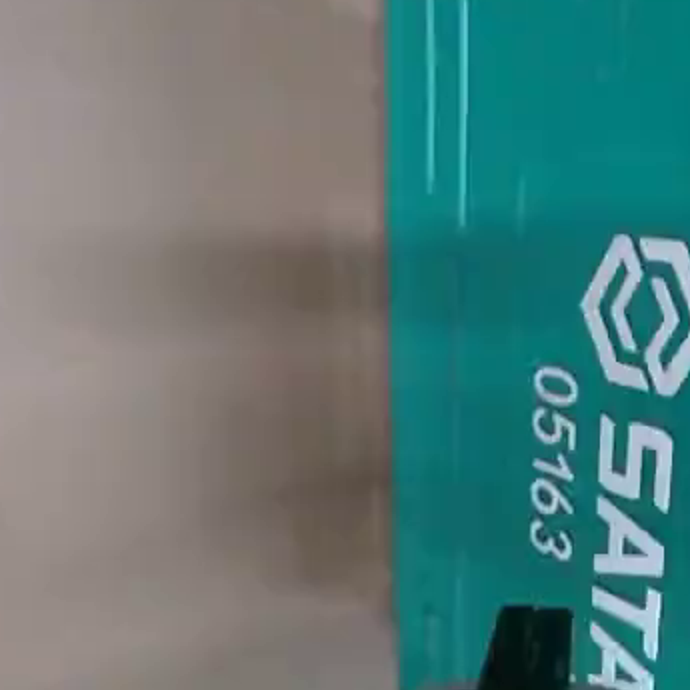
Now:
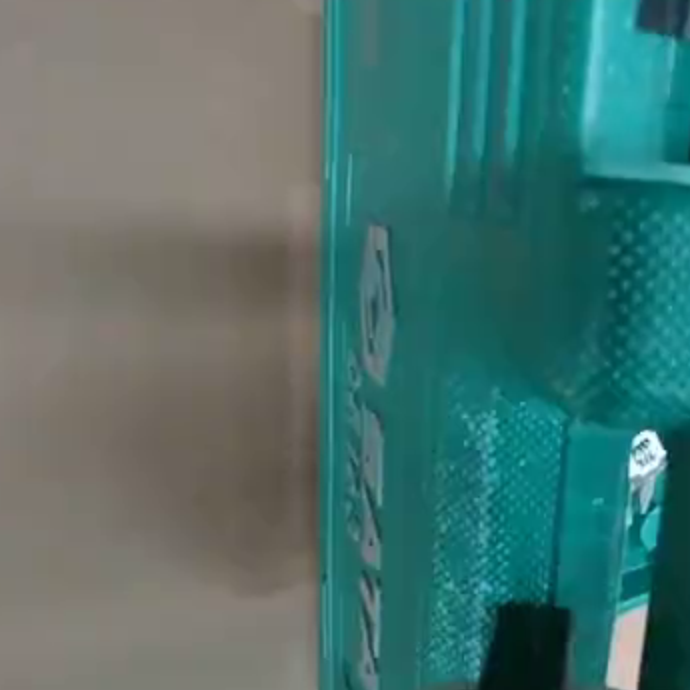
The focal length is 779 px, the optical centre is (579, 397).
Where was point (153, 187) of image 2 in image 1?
[193, 199]
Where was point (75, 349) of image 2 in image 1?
[121, 368]
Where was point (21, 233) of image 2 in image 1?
[63, 252]
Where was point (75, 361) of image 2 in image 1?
[121, 380]
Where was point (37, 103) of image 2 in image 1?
[74, 119]
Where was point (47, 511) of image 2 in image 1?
[99, 532]
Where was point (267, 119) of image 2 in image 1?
[306, 124]
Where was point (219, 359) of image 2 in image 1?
[266, 373]
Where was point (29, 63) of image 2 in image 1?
[65, 78]
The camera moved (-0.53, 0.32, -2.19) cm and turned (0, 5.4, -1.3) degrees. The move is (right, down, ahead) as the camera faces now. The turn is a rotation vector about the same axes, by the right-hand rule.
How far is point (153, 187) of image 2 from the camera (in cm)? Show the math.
In image 1: (193, 199)
Lens distortion: small
Corrected for the turn = (193, 199) rotated by (0, -5.4, 1.3) degrees = (102, 178)
Shift in x = 102 - 153 = -51 px
Pixels from centre = 102 - 579 = -477 px
Depth = (focal length * move right - pixels from centre * move ahead) / shift = (779 * (-0.53) - (-477) * (-2.19)) / (-51) = (-412.87 - 1044.63) / (-51) = -1457.5 / (-51) = 28.6 cm
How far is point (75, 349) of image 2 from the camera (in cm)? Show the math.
In image 1: (121, 368)
Lens distortion: small
Corrected for the turn = (121, 368) rotated by (0, -5.4, 1.3) degrees = (17, 354)
Shift in x = 17 - 75 = -58 px
Pixels from centre = 17 - 579 = -562 px
Depth = (focal length * move right - pixels from centre * move ahead) / shift = (779 * (-0.53) - (-562) * (-2.19)) / (-58) = (-412.87 - 1230.78) / (-58) = -1643.65 / (-58) = 28.3 cm
